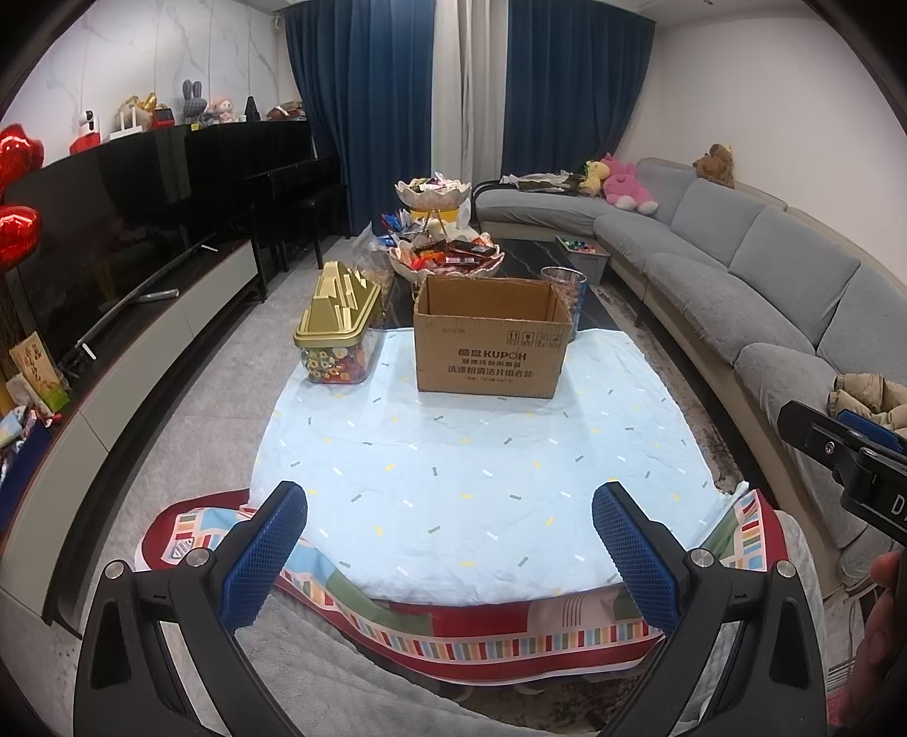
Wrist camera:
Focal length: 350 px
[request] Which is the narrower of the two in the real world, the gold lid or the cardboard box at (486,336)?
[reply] The gold lid
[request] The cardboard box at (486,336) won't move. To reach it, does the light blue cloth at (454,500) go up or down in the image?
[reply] Up
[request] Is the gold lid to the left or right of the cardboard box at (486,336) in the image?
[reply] Left
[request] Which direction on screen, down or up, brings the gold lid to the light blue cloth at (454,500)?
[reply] Down
